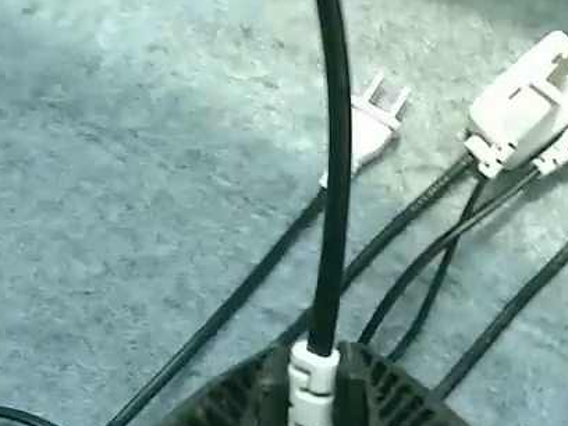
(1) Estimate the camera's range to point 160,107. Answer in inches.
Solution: about 10.8 inches
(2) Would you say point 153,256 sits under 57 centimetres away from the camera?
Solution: yes
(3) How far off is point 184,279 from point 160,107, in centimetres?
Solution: about 7.3 centimetres
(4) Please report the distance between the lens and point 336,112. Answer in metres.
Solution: about 0.119 metres
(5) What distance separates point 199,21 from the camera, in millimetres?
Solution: about 278 millimetres
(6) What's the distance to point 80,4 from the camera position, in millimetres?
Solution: about 289 millimetres
